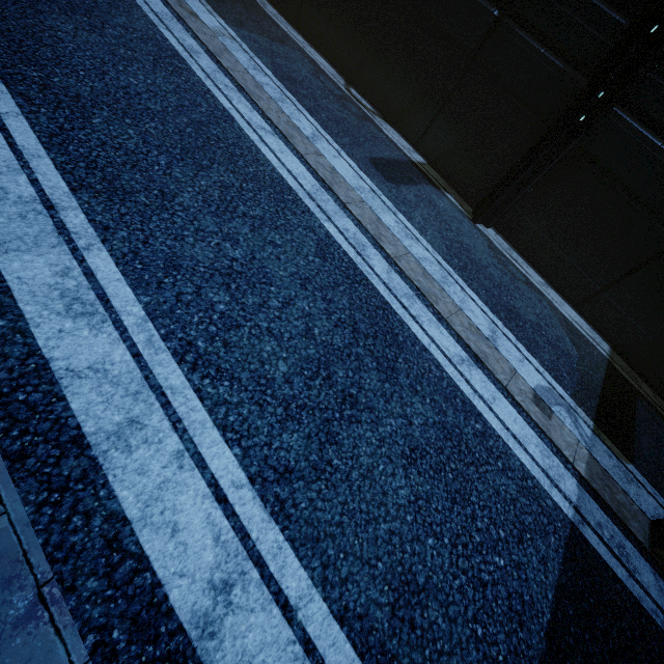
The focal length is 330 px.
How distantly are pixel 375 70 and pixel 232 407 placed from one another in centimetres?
1077

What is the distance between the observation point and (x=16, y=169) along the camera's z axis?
2.94 m

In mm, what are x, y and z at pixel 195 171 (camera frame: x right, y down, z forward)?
(-1695, -1992, 4125)

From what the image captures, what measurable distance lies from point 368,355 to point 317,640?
7.89 feet

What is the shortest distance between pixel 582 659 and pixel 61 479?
4.31m

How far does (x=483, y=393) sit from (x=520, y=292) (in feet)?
12.2

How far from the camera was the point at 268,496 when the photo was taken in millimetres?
2402

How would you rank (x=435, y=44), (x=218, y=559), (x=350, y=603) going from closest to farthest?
(x=218, y=559), (x=350, y=603), (x=435, y=44)

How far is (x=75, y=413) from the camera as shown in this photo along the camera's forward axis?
2135 mm

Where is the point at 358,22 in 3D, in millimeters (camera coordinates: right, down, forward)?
(747, -8745, 9375)

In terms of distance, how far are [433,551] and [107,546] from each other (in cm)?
237

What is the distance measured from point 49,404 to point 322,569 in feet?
6.89

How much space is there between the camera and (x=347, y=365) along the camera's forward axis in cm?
349

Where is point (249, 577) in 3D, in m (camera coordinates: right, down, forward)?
(-0.52, 1.54, 2.08)

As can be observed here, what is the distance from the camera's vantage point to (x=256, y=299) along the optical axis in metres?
3.42

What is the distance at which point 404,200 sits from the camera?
22.4 ft

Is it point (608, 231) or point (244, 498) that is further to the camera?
point (608, 231)

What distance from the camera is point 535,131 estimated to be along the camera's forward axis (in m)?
7.55

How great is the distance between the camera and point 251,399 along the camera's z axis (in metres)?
2.76

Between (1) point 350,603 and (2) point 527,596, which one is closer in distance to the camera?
(1) point 350,603

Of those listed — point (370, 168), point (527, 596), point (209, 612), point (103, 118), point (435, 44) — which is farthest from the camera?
point (435, 44)

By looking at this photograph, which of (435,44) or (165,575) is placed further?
(435,44)

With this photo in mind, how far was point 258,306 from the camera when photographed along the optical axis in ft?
11.1
